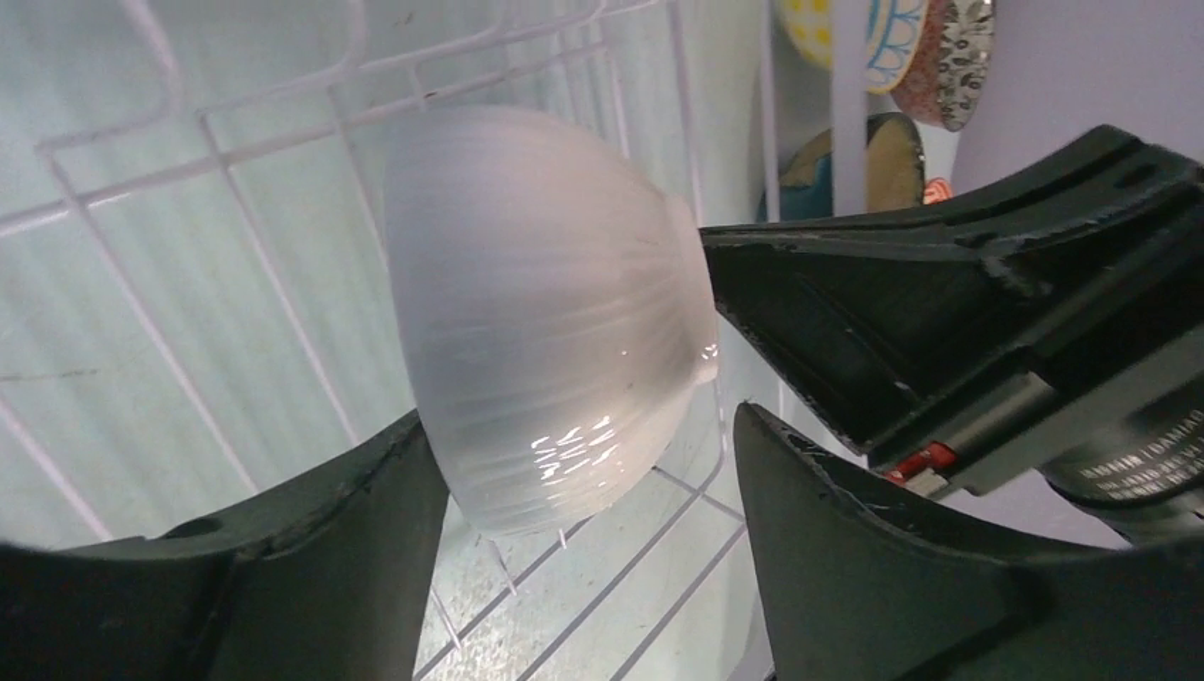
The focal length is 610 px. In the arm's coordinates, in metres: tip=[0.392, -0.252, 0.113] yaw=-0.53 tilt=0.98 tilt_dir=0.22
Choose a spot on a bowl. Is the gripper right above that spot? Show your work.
Bowl: at (554, 301)
Spot straight below the gripper: (391, 341)
Error right in the image ≈ -0.029 m (measured parallel to the ground, though from here the point appears right of the landing spot)
Error up in the image ≈ 0.035 m
Image right, in the arm's axes = (cos(yaw), sin(yaw)) = (cos(-0.53), sin(-0.53)) = (0.863, -0.506)
Image up, in the arm's axes = (-sin(yaw), cos(yaw)) = (0.506, 0.863)
Move = error right × image right + error up × image up = -0.029 × (0.863, -0.506) + 0.035 × (0.506, 0.863) = (-0.007, 0.045) m
Target = tip + move = (0.392, -0.252) + (-0.007, 0.045) = (0.385, -0.207) m
Distance to move = √((-0.007)² + 0.045²) = 0.046 m
Lined up (within 0.02 m)? 0.046 ≥ 0.02, so no
